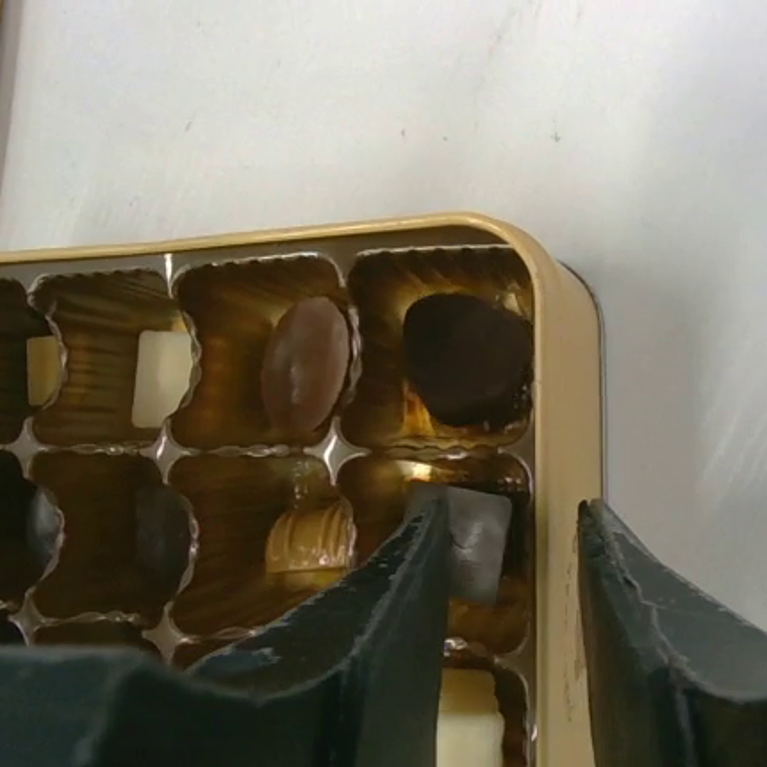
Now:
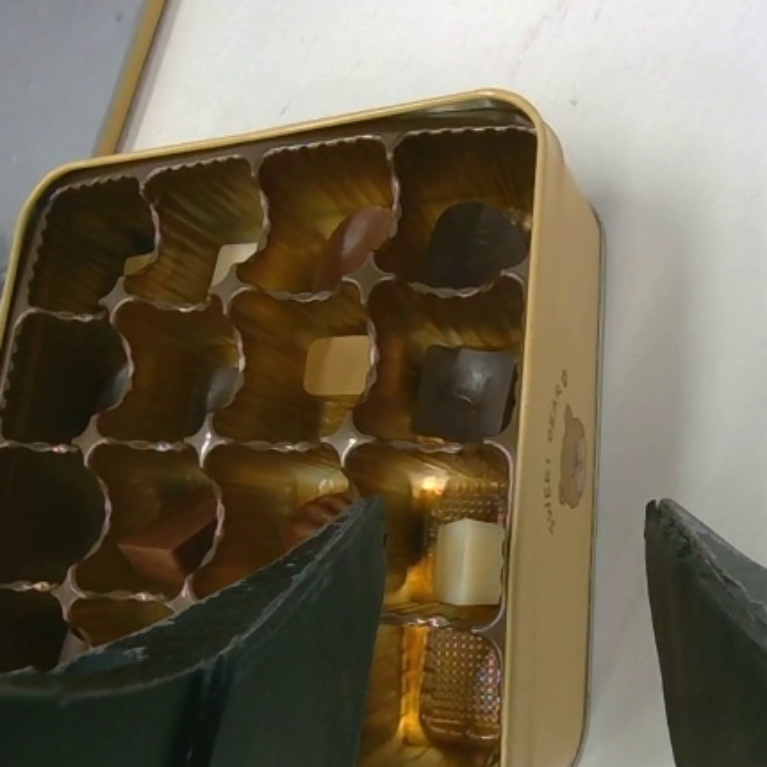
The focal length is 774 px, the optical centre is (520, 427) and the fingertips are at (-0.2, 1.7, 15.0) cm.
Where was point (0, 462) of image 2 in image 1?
out of view
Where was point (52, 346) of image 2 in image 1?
out of view
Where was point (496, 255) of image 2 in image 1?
[486, 361]
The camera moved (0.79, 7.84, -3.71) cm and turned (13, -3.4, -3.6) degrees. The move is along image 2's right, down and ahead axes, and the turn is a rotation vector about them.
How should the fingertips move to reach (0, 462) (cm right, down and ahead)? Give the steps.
In image 1: out of view, so can't triangulate
Depth by eye ≈ 23.4 cm
Right of the camera ≈ -15.9 cm
Down from the camera ≈ 1.1 cm
Offset = (right, down, depth) - fingertips = (-15.9, 1.1, 23.4) - (-0.2, 1.7, 15.0) = (-15.7, -0.6, 8.4) cm
Would the fingertips close on that exact spot? no
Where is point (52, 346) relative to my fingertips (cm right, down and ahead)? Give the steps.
In image 1: out of view, so can't triangulate
Depth by eye ≈ 24.6 cm
Right of the camera = (x - centre x) × depth / focal length = (52 - 520) × 24.6 / 774 = -14.9 cm
Down from the camera = (y - centre y) × depth / focal length = (346 - 427) × 24.6 / 774 = -2.6 cm
Offset = (right, down, depth) - fingertips = (-14.9, -2.6, 24.6) - (-0.2, 1.7, 15.0) = (-14.7, -4.3, 9.6) cm
Would the fingertips close on that exact spot? no
